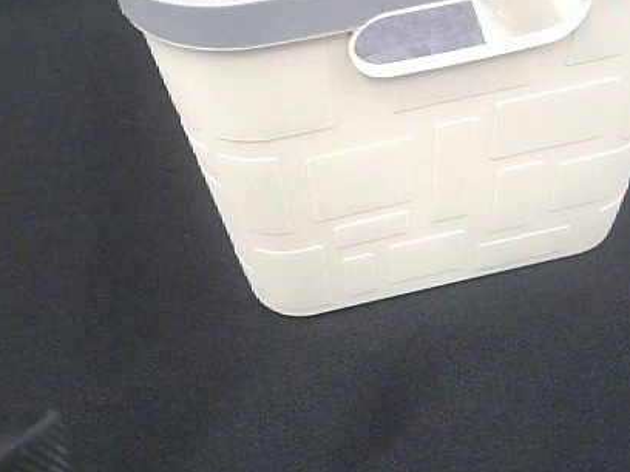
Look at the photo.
- pixel <133, 304> camera depth: 449 millimetres.
- closer to camera (pixel <413, 159> vs pixel <450, 380>): Pixel <413, 159>.
- d(pixel <317, 108>, pixel <413, 159>): 59 millimetres.
- pixel <328, 466> or pixel <317, 108> farther away: Pixel <328, 466>.
- pixel <488, 392>–pixel <232, 411> distance: 132 millimetres.
- pixel <232, 411> camera range: 396 millimetres.
- depth reading for pixel <488, 392>: 389 millimetres.
